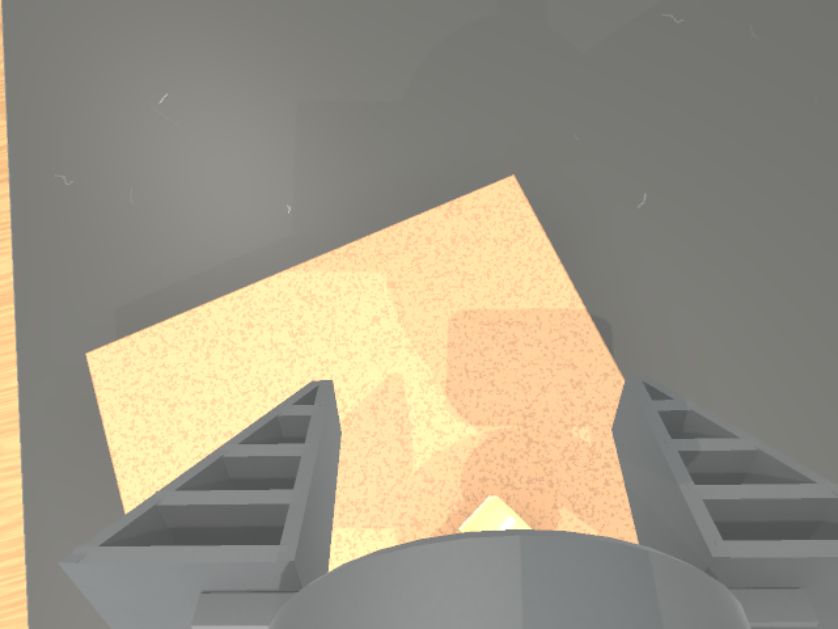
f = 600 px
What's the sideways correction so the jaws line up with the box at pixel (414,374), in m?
Left: 0.015m
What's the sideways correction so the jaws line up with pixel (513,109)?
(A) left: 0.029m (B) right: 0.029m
(B)
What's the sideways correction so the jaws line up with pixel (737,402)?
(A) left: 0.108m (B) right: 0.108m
(B)
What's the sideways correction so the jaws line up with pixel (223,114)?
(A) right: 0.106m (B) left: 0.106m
(B)
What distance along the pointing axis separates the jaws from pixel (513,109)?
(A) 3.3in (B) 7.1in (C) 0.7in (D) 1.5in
(B)
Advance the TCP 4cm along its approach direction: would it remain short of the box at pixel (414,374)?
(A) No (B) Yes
(B)
